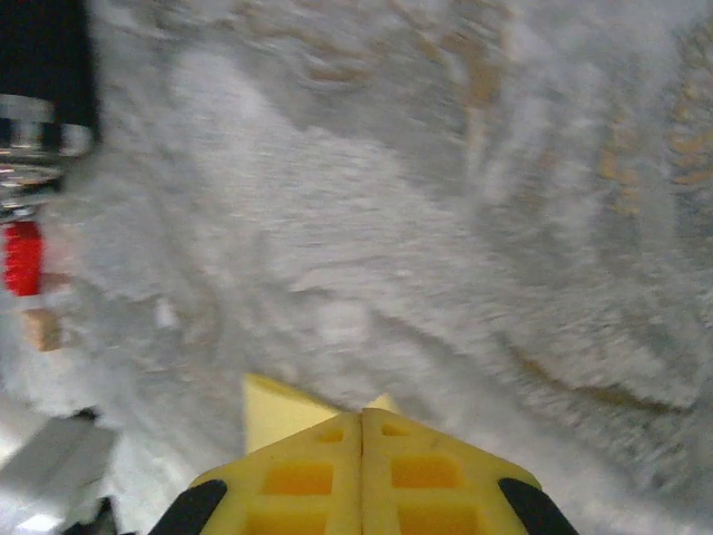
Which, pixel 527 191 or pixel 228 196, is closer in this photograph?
pixel 527 191

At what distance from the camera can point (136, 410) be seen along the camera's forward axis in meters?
0.276

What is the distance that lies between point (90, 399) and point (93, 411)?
0.691 ft

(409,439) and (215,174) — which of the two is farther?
(215,174)

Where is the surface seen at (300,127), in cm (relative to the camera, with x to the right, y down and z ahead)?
(-2.0, -4.9, 15.1)

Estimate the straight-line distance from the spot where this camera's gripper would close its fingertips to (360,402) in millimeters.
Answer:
51

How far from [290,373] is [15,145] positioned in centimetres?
20.9

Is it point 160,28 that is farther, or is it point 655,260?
point 160,28

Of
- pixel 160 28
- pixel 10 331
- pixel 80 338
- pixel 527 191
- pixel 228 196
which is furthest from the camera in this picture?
pixel 10 331

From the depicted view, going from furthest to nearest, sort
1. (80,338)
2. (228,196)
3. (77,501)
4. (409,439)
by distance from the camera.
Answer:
(80,338)
(228,196)
(77,501)
(409,439)

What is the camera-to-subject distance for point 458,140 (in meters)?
0.112

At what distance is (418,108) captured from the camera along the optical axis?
0.119 metres

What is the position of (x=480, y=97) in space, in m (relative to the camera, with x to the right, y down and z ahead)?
(0.030, -0.042, 0.107)

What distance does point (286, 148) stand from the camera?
157 millimetres

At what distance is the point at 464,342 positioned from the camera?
0.116 m

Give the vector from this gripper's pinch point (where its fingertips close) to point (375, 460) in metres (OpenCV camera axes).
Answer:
(0.002, -0.005, -0.024)

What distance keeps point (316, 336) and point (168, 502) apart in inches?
7.14

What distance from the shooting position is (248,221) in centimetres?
17.6

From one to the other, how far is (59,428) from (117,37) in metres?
0.213

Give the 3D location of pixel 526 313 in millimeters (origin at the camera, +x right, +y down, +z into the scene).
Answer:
(40, 11, 104)

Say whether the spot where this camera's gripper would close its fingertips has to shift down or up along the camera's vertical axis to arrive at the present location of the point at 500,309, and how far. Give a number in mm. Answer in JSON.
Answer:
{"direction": "up", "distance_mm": 25}

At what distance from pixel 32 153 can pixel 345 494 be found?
284 millimetres

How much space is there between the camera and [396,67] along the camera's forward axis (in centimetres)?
12.3

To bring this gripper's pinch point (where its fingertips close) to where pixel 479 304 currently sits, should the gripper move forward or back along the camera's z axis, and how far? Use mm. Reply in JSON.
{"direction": "forward", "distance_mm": 19}

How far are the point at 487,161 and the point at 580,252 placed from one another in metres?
0.031

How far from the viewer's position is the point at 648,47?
84mm

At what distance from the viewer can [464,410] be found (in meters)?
0.118
